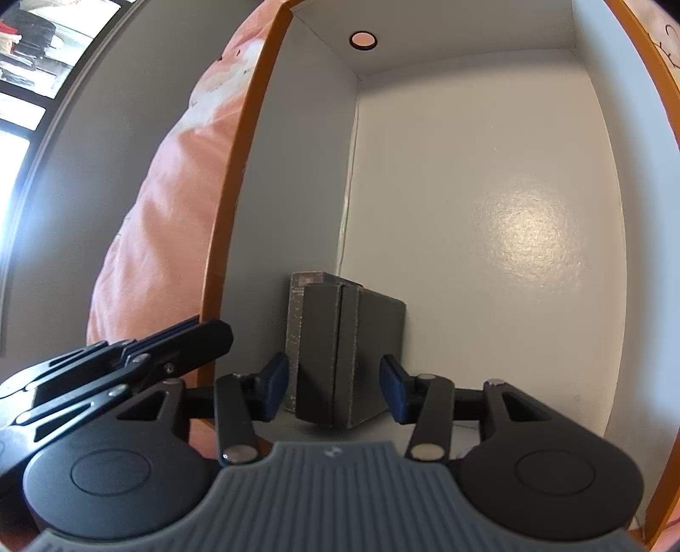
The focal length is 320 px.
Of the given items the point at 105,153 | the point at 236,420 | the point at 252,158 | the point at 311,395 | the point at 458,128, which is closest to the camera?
the point at 236,420

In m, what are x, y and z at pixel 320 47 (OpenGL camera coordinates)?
(-0.013, 0.203, -0.212)

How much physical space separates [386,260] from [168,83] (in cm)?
127.2

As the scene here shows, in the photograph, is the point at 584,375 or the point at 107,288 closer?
the point at 584,375

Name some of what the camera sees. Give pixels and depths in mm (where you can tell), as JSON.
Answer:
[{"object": "thicker box", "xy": [349, 348], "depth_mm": 132}, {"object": "thin box", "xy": [296, 323]}]

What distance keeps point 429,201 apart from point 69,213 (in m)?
1.05

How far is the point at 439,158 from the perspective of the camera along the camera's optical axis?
0.21 meters

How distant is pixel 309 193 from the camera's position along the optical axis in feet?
0.72

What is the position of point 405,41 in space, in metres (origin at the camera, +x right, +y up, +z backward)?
(0.058, 0.204, -0.200)

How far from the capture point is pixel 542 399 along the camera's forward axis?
5.97 inches

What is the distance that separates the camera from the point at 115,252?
0.817ft

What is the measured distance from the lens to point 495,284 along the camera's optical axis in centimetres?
18.1

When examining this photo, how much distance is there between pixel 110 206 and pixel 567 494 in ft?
3.76

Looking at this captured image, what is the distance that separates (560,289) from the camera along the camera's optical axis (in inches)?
6.17

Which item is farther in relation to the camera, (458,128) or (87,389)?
(458,128)

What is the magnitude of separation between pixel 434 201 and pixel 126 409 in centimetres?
21.4

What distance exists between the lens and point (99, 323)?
209 mm

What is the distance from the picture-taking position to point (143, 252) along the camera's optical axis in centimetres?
20.8
